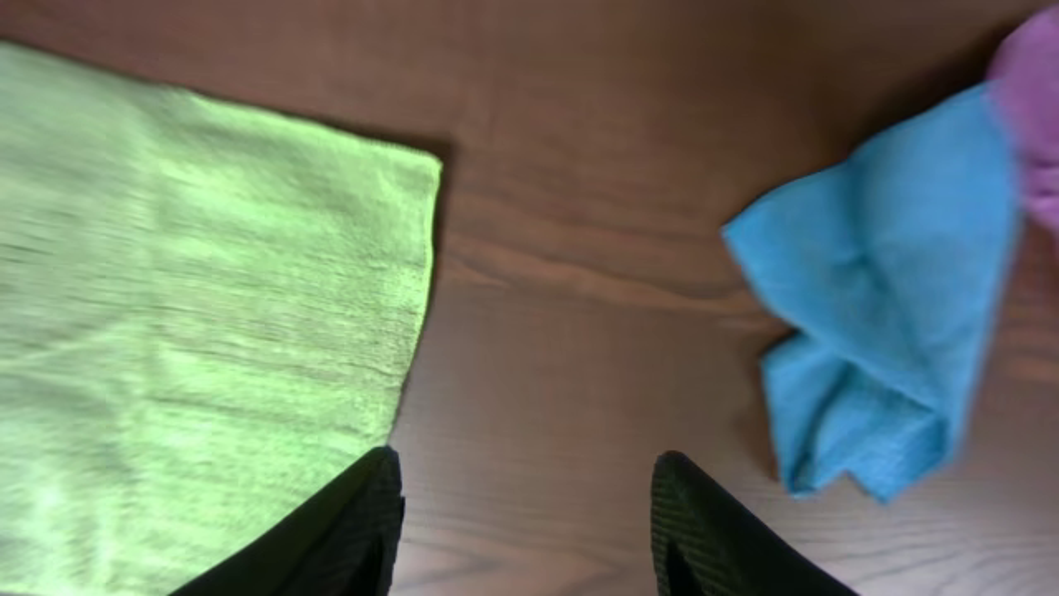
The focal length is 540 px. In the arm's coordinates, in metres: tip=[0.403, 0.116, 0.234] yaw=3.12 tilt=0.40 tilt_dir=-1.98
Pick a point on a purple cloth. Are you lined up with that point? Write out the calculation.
Purple cloth: pixel (1023, 90)
Where the gripper would land: (465, 328)
Offset right in the picture: about 0.334 m
Offset up in the picture: about 0.148 m
Picture right, in the arm's axes = (cos(yaw), sin(yaw)) = (cos(3.12), sin(3.12)) = (-1.000, 0.022)
Picture up, in the arm's axes = (-sin(yaw), cos(yaw)) = (-0.022, -1.000)
Move = offset right * picture right + offset up * picture up = 0.334 * (-1.000, 0.022) + 0.148 * (-0.022, -1.000) = (-0.337, -0.141) m
Goal = tip + move = (0.403, 0.116) + (-0.337, -0.141) = (0.066, -0.025) m
Length of the move = sqrt((-0.337)^2 + (-0.141)^2) = 0.365 m
Lined up (within 0.02 m)? 0.365 >= 0.02, so no
